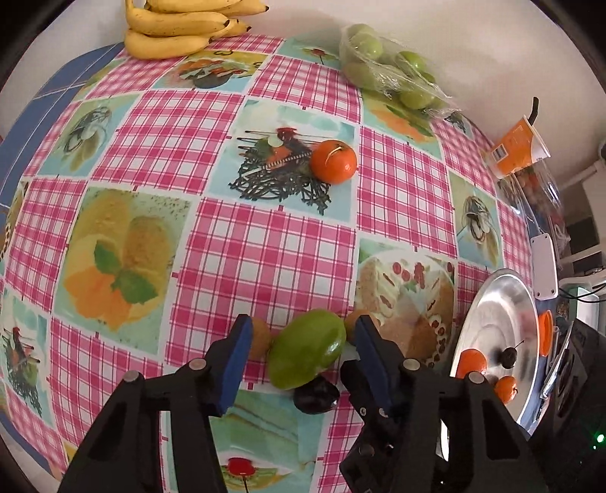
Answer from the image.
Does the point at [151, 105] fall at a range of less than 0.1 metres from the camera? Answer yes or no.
No
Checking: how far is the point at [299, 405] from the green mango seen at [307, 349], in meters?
Roughly 0.045 metres
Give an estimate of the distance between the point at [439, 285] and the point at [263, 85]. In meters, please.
Roughly 0.271 metres
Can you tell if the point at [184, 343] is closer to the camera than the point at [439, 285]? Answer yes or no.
Yes
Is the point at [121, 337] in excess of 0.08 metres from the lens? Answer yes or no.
Yes
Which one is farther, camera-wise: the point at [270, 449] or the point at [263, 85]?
The point at [263, 85]
